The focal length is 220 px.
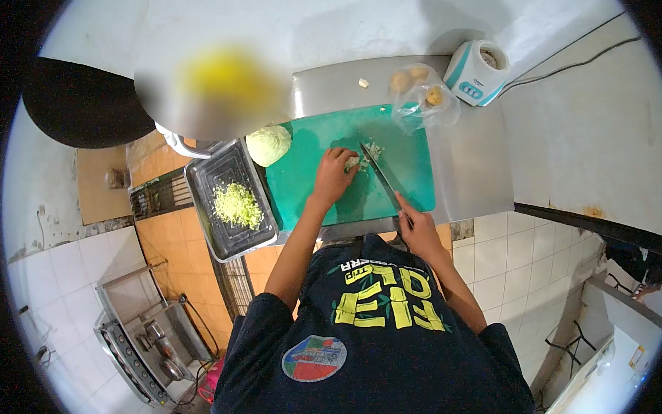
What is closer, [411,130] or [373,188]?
[411,130]

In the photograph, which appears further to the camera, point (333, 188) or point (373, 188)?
point (373, 188)

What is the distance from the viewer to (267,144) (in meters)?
0.521

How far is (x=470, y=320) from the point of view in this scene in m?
0.349

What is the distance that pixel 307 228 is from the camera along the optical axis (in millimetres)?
460

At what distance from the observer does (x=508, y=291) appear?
126.6 centimetres

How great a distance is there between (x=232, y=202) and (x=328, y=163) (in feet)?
1.097

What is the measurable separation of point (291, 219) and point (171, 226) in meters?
1.633

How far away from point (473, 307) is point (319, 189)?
0.435 meters

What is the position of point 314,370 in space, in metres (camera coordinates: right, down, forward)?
(-0.021, 0.175, 0.193)

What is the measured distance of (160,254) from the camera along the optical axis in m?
1.657

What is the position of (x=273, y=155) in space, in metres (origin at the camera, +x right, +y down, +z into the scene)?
(-0.152, -0.134, 0.564)

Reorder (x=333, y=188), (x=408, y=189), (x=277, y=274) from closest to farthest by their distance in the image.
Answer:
(x=277, y=274), (x=333, y=188), (x=408, y=189)

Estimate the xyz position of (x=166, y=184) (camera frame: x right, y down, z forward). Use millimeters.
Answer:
(-1512, -207, 1634)

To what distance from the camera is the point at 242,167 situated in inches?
24.61

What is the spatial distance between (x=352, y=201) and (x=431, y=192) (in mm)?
213

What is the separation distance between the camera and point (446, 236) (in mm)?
1290

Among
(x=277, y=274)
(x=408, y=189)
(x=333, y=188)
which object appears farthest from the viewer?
(x=408, y=189)

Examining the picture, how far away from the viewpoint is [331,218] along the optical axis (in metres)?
0.600

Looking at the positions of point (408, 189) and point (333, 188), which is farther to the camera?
point (408, 189)

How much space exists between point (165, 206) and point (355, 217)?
1.998 metres

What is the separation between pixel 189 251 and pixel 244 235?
135.7cm

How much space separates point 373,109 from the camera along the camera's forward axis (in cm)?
54.0
